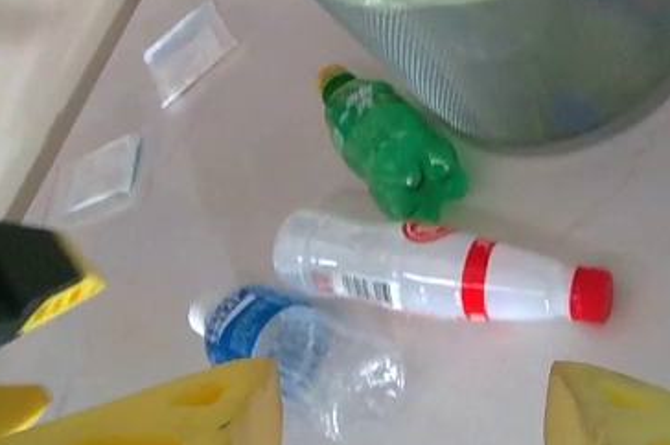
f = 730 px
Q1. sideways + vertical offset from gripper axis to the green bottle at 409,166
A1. Move the gripper 0.1 centimetres left and 14.5 centimetres down.

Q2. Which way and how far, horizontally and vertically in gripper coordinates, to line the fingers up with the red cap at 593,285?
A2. The alignment correction needed for the red cap at 593,285 in the gripper's own frame is 9.5 centimetres right and 16.4 centimetres down.

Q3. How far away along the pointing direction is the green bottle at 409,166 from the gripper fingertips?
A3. Approximately 32.5 centimetres.

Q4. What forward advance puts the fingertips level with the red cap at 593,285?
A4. About 23.2 centimetres.

